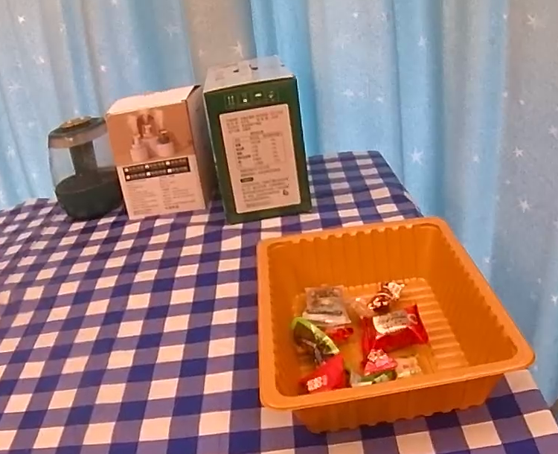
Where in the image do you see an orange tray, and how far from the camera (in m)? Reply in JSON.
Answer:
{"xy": [483, 298], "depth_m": 0.472}

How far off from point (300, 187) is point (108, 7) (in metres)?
0.607

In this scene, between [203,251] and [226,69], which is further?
[226,69]

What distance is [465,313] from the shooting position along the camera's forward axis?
50.8 centimetres

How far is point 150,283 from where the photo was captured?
2.306 ft

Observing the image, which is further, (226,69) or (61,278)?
(226,69)

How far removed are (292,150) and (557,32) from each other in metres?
0.542

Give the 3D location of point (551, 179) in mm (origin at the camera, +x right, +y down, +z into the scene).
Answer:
(523, -111, 993)

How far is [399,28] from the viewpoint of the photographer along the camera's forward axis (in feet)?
3.281

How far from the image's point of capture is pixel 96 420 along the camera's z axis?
486 mm

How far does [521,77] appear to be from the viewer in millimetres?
937

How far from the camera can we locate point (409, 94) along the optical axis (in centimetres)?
105.1

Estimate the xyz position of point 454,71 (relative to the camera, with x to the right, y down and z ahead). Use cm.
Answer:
(32.2, -30.3, 99.0)

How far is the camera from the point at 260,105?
2.464ft

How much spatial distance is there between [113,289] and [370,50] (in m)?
0.613

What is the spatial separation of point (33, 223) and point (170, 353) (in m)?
0.554

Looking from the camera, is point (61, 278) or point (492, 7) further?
point (492, 7)

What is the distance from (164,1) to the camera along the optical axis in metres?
1.090
